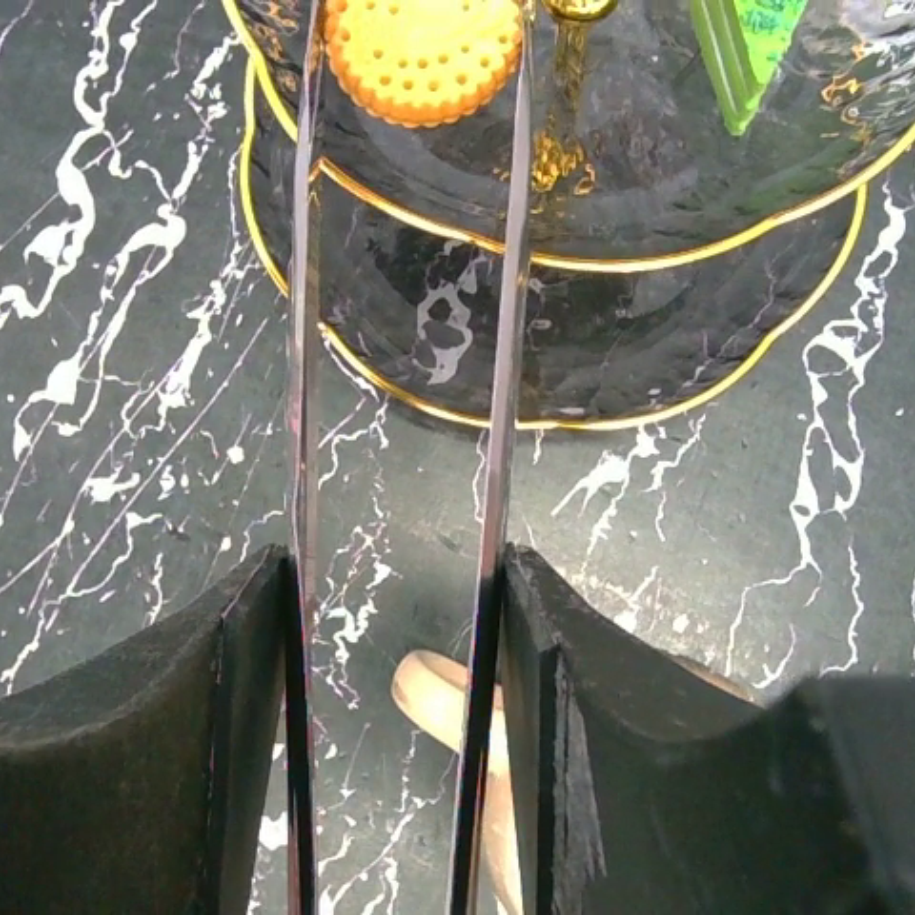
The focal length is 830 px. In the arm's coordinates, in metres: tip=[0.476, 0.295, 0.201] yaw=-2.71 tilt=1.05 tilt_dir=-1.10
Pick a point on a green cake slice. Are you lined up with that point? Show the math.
Green cake slice: at (753, 46)
Spot straight below the gripper: (441, 591)
Error right in the image ≈ 0.087 m
Error up in the image ≈ 0.131 m
Image right, in the arm's axes = (cos(yaw), sin(yaw)) = (cos(-2.71), sin(-2.71)) = (-0.908, -0.418)
Image up, in the arm's axes = (-sin(yaw), cos(yaw)) = (0.418, -0.908)
Move = error right × image right + error up × image up = 0.087 × (-0.908, -0.418) + 0.131 × (0.418, -0.908) = (-0.024, -0.155) m
Goal = tip + move = (0.476, 0.295) + (-0.024, -0.155) = (0.452, 0.140) m
Distance to move = √((-0.024)² + (-0.155)²) = 0.157 m
Lined up (within 0.02 m)? 0.157 ≥ 0.02, so no
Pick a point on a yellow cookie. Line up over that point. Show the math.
Yellow cookie: at (422, 54)
Spot straight below the gripper: (441, 591)
Error right in the image ≈ 0.005 m, after correcting for the viewing angle (in raw pixels, the point is left of the landing spot)
Error up in the image ≈ 0.116 m
Image right, in the arm's axes = (cos(yaw), sin(yaw)) = (cos(-2.71), sin(-2.71)) = (-0.908, -0.418)
Image up, in the arm's axes = (-sin(yaw), cos(yaw)) = (0.418, -0.908)
Move = error right × image right + error up × image up = 0.005 × (-0.908, -0.418) + 0.116 × (0.418, -0.908) = (0.044, -0.107) m
Goal = tip + move = (0.476, 0.295) + (0.044, -0.107) = (0.520, 0.188) m
Distance to move = √(0.044² + (-0.107)²) = 0.116 m
Lined up already (within 0.02 m)? 0.116 ≥ 0.02, so no
